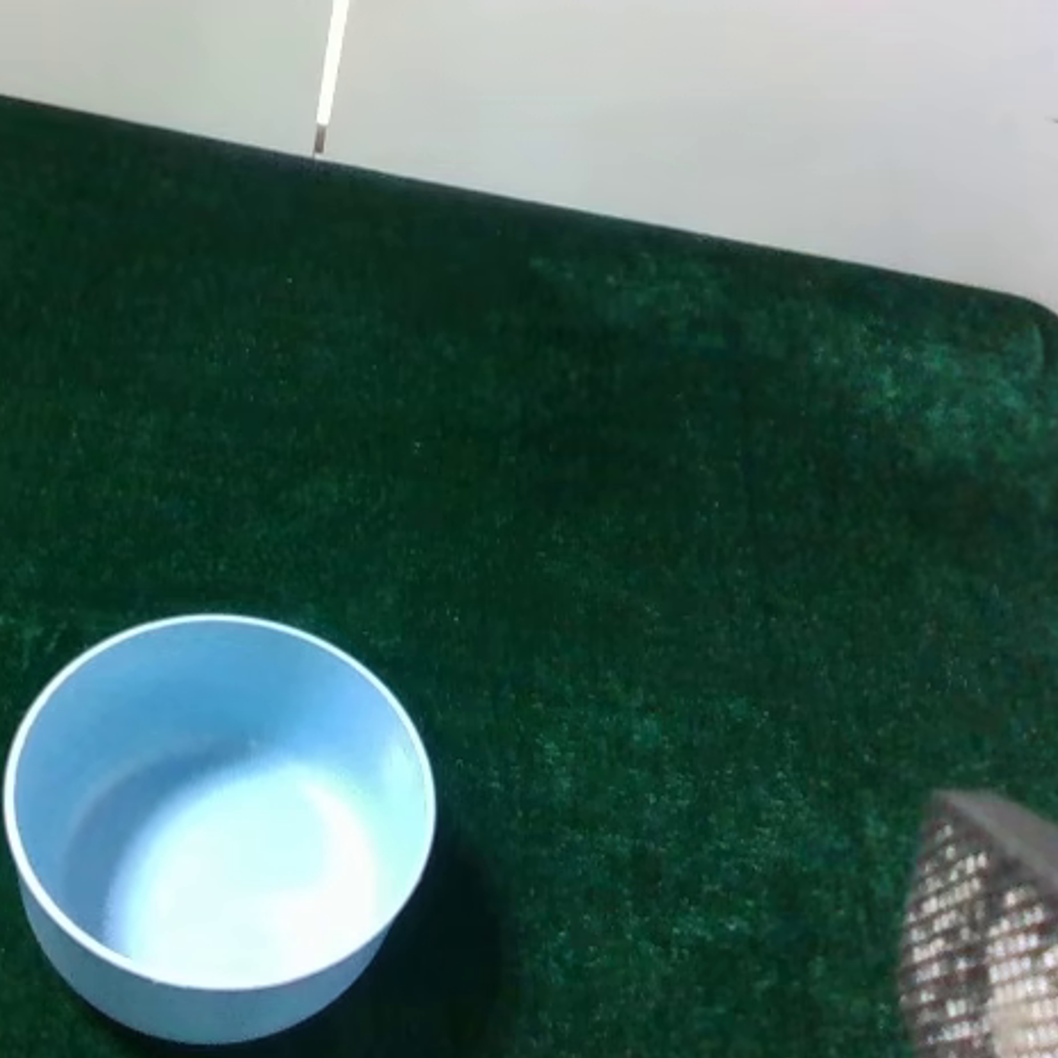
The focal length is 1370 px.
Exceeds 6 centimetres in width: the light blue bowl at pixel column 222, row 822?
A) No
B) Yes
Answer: B) Yes
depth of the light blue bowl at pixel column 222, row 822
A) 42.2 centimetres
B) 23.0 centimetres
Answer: A) 42.2 centimetres
